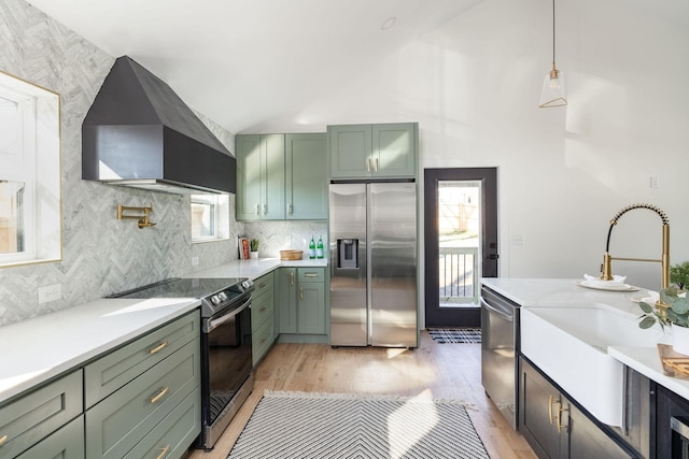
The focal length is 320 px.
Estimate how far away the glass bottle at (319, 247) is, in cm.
400.0
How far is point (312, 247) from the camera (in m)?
3.94
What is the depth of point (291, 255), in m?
3.82
